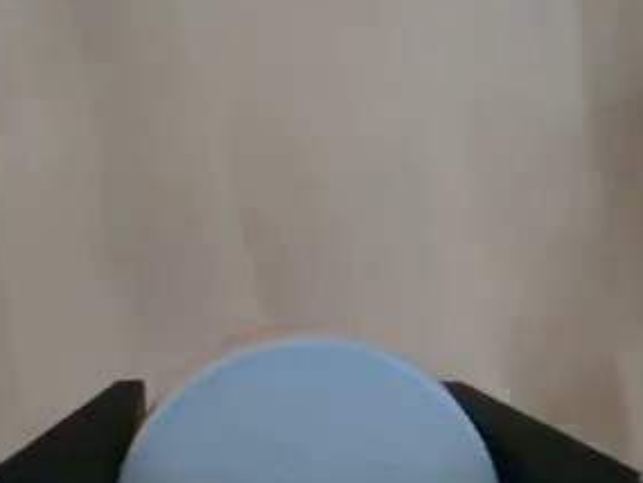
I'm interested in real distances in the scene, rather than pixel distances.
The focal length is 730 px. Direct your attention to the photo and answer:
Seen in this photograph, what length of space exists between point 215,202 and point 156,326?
5.3 cm

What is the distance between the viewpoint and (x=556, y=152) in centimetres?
30.1

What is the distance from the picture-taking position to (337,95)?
28.3cm

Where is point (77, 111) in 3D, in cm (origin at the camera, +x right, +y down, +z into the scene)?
(-9.1, -4.8, 26.5)

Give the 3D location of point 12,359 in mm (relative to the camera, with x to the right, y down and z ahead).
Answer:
(-119, 45, 266)

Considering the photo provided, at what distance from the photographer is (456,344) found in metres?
0.30

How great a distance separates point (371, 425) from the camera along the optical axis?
81 mm

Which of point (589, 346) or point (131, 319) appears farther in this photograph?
point (589, 346)

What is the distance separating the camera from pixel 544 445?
0.08 meters

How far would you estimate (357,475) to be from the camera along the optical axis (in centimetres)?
8.1

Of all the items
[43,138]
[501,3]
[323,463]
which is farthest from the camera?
[501,3]

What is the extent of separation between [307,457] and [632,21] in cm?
27.4

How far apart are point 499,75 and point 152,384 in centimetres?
17.8

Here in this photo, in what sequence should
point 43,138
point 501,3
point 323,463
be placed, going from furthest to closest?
point 501,3
point 43,138
point 323,463

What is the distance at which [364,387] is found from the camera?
0.269ft

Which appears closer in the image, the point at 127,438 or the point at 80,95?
the point at 127,438

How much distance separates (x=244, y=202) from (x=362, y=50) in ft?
0.23

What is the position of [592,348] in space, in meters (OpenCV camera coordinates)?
(0.107, 0.043, 0.309)

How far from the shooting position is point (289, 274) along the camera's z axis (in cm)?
28.4

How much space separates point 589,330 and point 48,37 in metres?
0.24

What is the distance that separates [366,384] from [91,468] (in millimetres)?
31

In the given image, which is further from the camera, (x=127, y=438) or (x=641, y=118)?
(x=641, y=118)

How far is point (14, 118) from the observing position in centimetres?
26.1
